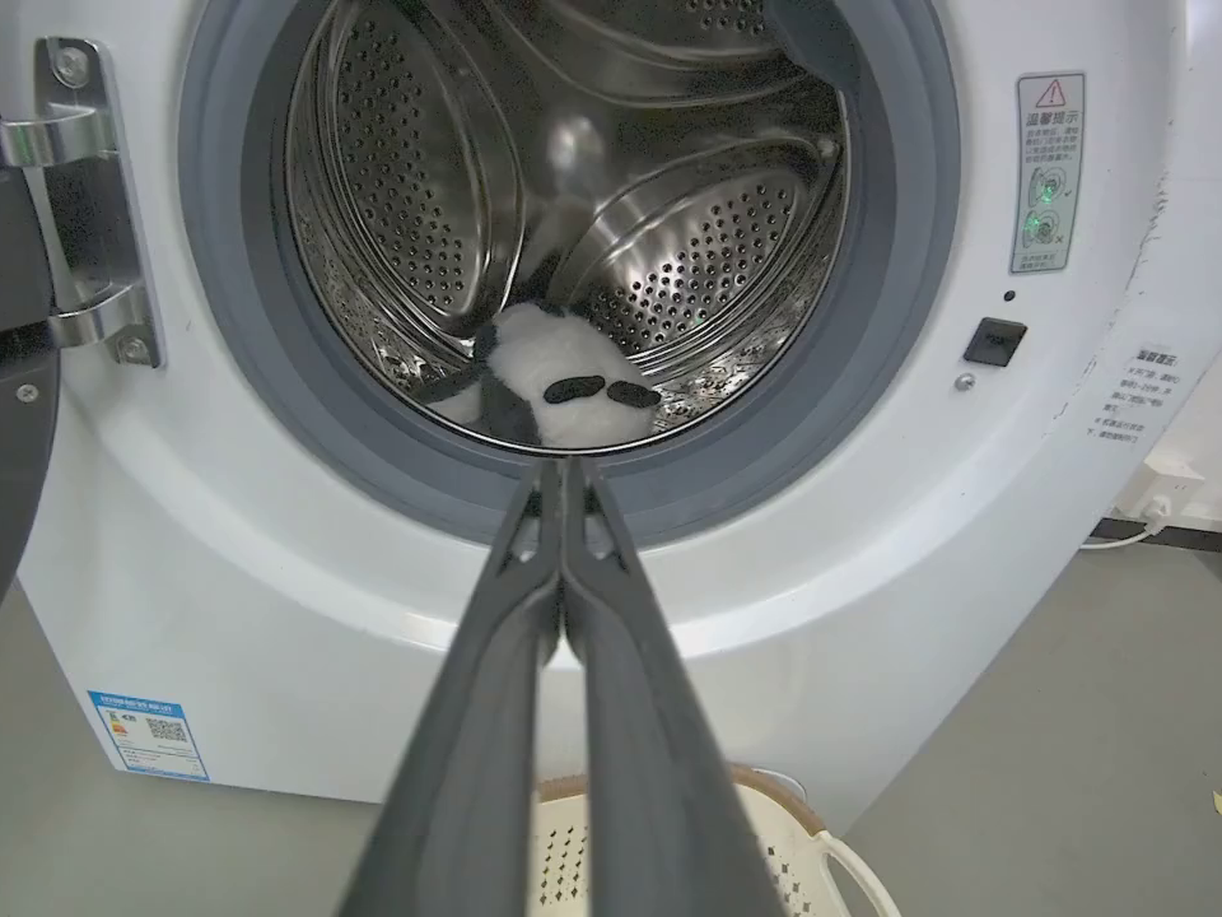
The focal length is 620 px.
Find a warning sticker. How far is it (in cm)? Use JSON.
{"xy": [1055, 91], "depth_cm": 23.3}
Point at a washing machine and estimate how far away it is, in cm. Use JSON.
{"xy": [167, 220], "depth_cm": 27.4}
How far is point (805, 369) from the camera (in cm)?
33.2
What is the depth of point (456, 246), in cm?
66.1
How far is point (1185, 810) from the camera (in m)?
0.624
